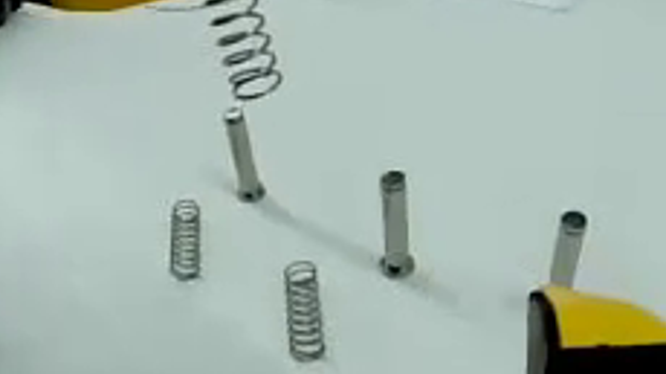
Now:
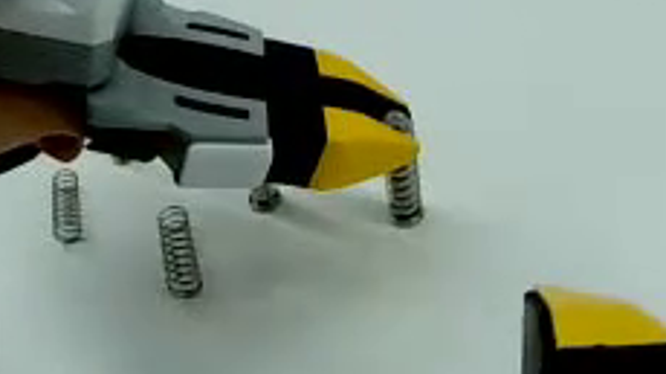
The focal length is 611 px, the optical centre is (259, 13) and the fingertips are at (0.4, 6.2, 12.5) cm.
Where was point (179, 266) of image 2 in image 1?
[303, 323]
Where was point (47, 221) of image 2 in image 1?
[164, 251]
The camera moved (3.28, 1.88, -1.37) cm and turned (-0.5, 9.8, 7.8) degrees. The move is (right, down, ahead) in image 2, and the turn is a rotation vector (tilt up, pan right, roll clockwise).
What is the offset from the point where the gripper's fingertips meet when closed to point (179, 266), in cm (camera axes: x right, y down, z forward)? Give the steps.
Match in image 1: (303, 323)
Lens distortion: too large to triangulate
Depth by eye: about 26.2 cm
Right of the camera: about -3.7 cm
Down from the camera: about 11.6 cm
Offset = (right, down, depth) - fingertips = (-3.7, 11.6, 26.2) - (0.4, 6.2, 12.5) = (-4.1, 5.4, 13.7) cm
Between the fingers? no
